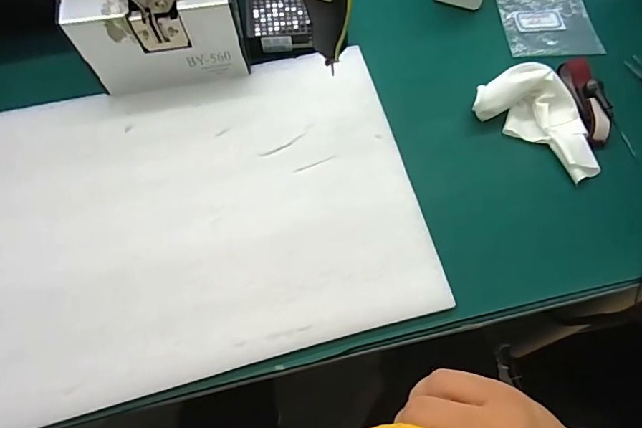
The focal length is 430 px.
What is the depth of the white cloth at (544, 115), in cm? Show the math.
Opposite edges: (477, 87), (600, 169)
Real size ≈ 12.9 cm
Apparent size = √((600 - 477)² + (169 - 87)²) = 148 px
Distance = focal length · real size / apparent size = 430 · 12.9 / 148 = 37.5 cm
